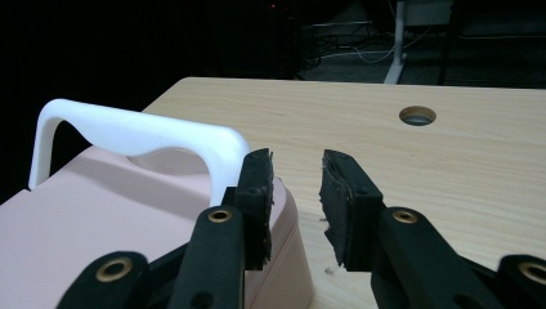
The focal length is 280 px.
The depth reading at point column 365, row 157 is 14.8 in.
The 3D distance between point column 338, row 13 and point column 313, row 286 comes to 86.5 in.
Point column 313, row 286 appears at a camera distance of 10.6 in.
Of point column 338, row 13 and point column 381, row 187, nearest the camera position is point column 381, row 187.
